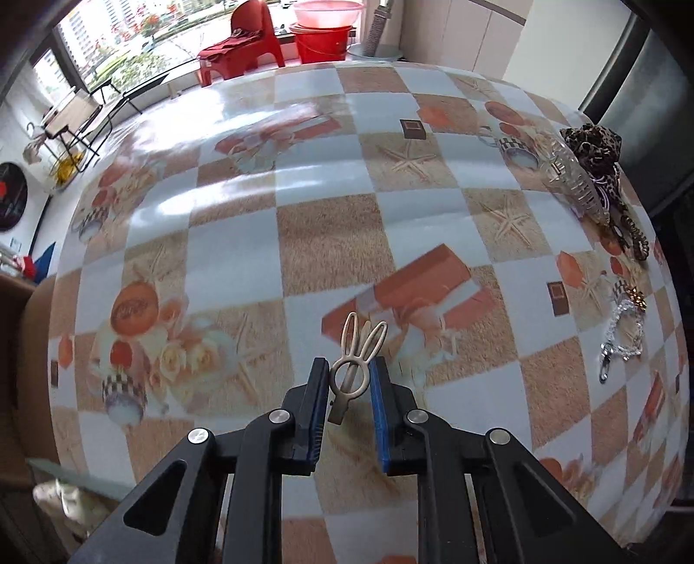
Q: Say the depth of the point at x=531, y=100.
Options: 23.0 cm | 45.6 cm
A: 23.0 cm
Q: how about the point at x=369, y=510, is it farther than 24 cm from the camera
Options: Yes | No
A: No
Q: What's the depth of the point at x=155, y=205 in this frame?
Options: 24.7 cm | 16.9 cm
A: 16.9 cm
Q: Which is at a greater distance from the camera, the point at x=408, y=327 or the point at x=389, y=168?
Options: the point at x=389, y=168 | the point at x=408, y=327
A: the point at x=389, y=168
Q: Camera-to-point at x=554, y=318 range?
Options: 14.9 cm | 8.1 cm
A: 14.9 cm
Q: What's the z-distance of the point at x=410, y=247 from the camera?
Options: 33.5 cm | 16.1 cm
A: 16.1 cm
